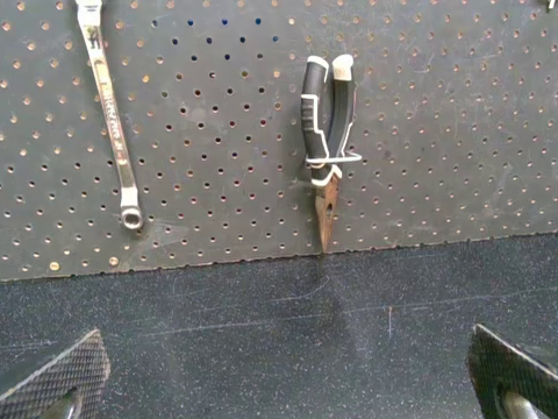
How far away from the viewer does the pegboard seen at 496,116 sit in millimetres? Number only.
345
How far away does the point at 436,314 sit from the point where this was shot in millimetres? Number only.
304
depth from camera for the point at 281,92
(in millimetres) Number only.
311
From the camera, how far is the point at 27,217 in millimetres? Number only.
319
